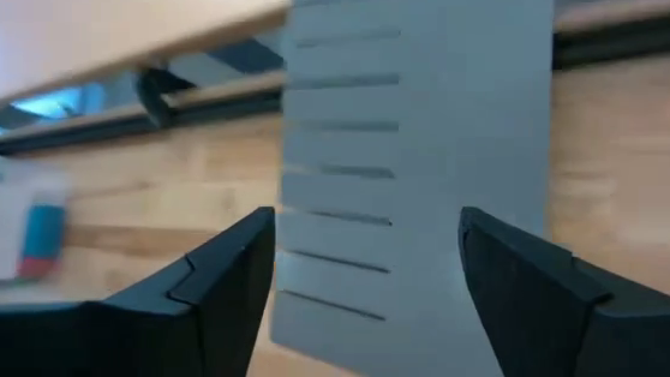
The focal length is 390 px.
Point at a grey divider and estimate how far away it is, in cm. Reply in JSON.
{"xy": [430, 70], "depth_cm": 25.3}
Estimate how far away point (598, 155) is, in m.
0.223
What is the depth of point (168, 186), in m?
0.402
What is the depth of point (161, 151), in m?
0.418
